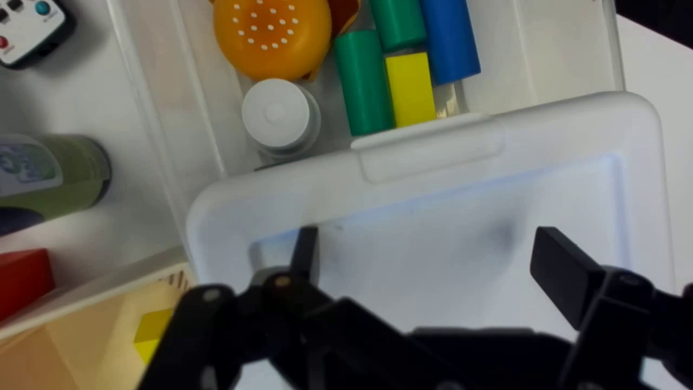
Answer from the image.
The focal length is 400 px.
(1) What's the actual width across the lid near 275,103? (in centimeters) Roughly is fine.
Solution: Looks like 3 cm.
